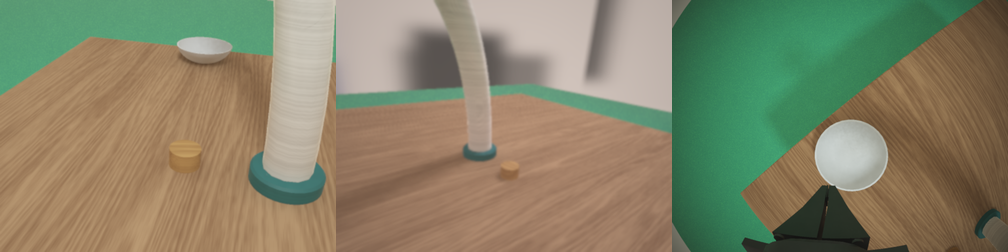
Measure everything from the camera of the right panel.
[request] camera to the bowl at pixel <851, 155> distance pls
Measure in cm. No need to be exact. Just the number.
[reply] 28
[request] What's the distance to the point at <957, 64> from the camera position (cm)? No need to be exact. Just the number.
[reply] 25
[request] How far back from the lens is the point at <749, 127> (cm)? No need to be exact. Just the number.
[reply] 99
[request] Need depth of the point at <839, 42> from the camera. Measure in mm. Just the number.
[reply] 888
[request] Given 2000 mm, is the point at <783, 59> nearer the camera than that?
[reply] yes
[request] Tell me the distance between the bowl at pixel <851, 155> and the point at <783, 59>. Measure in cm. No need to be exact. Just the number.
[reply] 93
